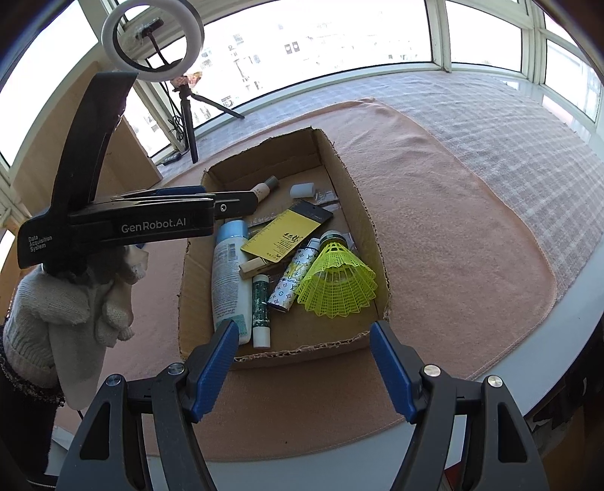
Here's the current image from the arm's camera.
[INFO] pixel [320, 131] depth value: 25.8 centimeters
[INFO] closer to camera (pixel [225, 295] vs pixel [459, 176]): Pixel [225, 295]
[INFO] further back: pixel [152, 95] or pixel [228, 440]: Pixel [152, 95]
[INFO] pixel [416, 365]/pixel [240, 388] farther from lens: Pixel [240, 388]
